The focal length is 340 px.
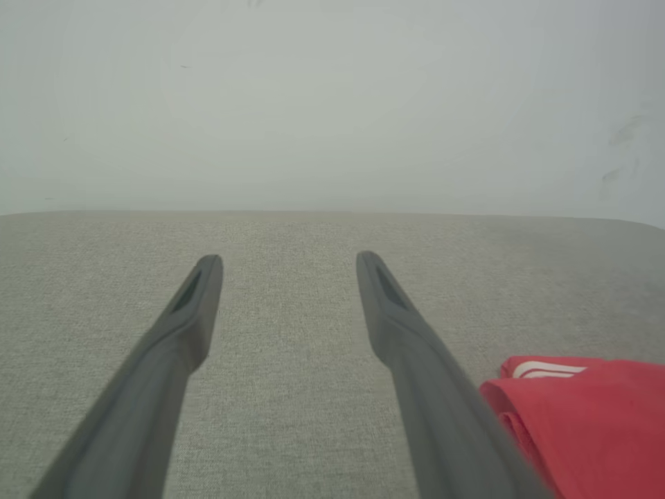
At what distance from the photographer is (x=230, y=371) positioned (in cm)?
23.5

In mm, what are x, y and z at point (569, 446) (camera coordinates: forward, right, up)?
(174, 117, -98)

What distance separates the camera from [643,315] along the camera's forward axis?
342mm

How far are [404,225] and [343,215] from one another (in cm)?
8.3

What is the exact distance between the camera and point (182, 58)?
19.19 inches

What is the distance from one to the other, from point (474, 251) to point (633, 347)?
6.52 inches

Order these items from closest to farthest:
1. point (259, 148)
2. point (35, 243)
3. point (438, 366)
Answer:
point (438, 366)
point (35, 243)
point (259, 148)

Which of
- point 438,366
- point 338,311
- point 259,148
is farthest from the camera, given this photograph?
point 259,148

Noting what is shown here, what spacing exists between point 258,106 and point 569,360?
52.0 cm

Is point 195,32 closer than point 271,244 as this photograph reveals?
No

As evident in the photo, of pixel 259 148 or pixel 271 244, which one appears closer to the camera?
pixel 271 244

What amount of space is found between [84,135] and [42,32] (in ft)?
0.502

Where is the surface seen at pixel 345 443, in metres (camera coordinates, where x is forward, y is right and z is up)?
(0.208, 0.007, -0.116)

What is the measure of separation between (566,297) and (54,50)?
738 mm

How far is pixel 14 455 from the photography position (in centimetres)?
17.3

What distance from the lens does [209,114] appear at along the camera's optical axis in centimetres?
53.8

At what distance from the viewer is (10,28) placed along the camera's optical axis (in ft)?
1.387

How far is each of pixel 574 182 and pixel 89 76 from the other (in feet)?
3.045

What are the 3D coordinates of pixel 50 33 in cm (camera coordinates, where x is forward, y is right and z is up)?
(43.7, -41.0, 31.6)

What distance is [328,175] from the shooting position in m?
0.632

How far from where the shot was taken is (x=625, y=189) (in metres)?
0.769

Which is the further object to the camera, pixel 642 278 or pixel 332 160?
pixel 332 160

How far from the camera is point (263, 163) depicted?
59.8 centimetres
